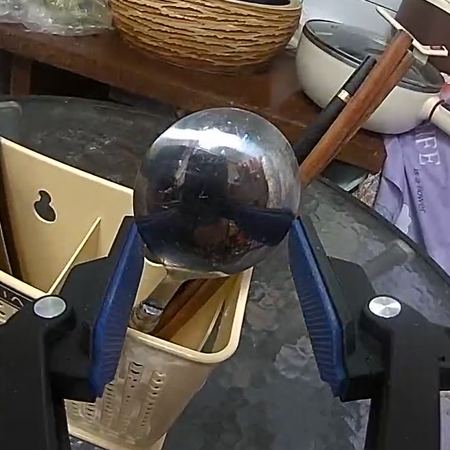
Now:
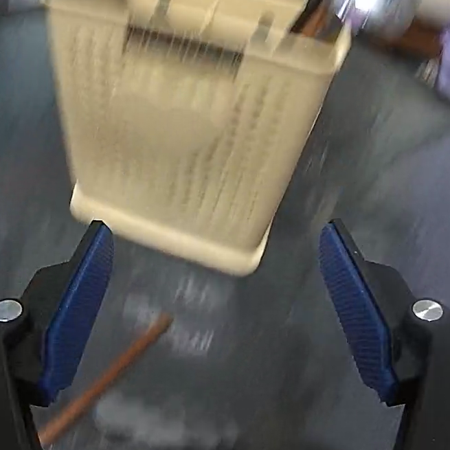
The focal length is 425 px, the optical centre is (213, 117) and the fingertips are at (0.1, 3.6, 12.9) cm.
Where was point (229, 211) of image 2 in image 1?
[122, 417]
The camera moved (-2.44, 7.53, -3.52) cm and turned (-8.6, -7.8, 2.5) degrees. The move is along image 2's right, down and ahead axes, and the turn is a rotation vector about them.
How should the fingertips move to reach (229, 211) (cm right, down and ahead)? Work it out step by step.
Match in image 1: (122, 417)
Lens distortion: too large to triangulate
Depth by eye ≈ 23.4 cm
Right of the camera = (x − centre x) × depth ÷ focal length = (229 − 213) × 23.4 ÷ 425 = 0.9 cm
Down from the camera = (y − centre y) × depth ÷ focal length = (211 − 117) × 23.4 ÷ 425 = 5.2 cm
From the fingertips = (right, down, depth) − fingertips = (0.9, 5.2, 23.4) − (0.1, 3.6, 12.9) = (0.8, 1.6, 10.5) cm
Between the fingers? no
